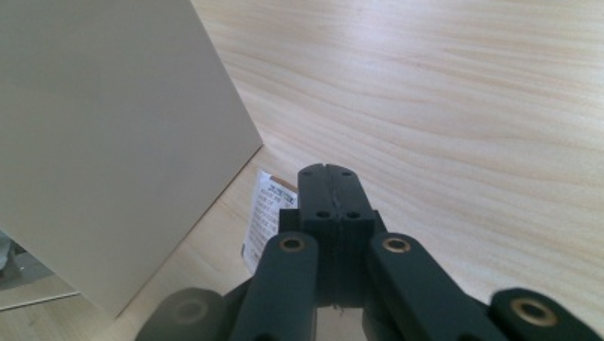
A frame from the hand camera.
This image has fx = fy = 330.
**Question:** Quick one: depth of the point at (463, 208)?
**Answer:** Roughly 15.5 centimetres.

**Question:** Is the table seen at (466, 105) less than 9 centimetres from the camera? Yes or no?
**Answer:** No.

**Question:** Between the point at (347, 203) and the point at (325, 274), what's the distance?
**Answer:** Roughly 2.0 centimetres.

